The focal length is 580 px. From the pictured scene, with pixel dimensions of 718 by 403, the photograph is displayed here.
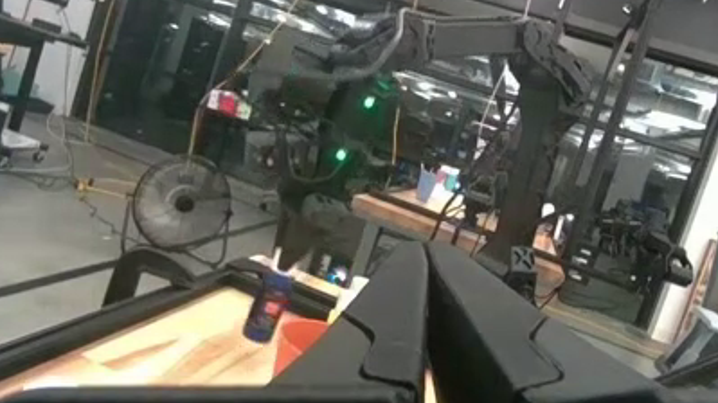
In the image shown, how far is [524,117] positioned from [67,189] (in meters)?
4.07

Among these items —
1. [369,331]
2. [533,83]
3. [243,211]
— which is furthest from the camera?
[243,211]

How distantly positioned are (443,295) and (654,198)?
4.46 m

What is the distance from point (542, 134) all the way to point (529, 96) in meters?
0.05

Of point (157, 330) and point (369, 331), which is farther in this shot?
point (157, 330)

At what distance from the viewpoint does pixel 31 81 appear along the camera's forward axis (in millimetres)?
4437

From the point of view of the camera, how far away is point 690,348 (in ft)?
7.74

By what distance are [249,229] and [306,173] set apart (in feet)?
12.41

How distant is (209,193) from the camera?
3.47 m

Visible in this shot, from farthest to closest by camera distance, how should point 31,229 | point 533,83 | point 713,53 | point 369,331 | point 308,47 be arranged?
point 713,53 > point 31,229 > point 533,83 > point 308,47 > point 369,331

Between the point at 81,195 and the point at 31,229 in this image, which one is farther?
the point at 81,195

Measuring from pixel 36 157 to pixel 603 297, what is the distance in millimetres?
4212

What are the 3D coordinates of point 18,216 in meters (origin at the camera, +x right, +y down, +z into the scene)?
(-1.913, 0.082, 3.355)

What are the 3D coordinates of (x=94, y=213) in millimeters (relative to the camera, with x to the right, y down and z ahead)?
(-1697, 70, 3820)

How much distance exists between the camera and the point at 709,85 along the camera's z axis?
387.4 centimetres

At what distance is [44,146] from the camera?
4.57 m

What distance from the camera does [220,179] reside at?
3.50 meters

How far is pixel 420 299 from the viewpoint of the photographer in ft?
0.26

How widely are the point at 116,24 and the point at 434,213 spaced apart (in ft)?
12.91

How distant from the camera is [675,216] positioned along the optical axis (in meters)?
4.01

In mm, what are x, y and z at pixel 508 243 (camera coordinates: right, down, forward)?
(186, 52, 723)

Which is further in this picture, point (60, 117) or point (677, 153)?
point (60, 117)

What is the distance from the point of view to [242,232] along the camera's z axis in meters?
4.14
